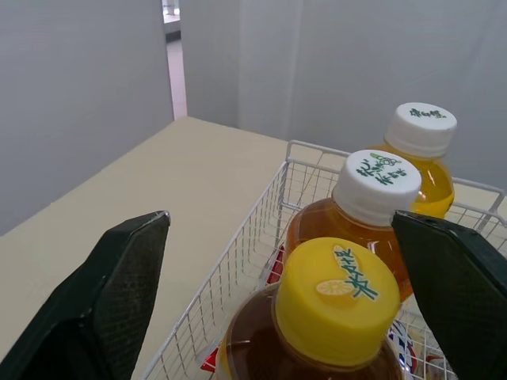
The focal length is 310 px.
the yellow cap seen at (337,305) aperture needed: 2.6 centimetres
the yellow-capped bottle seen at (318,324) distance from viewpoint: 7.0 centimetres
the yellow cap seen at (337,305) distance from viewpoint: 7.0 centimetres
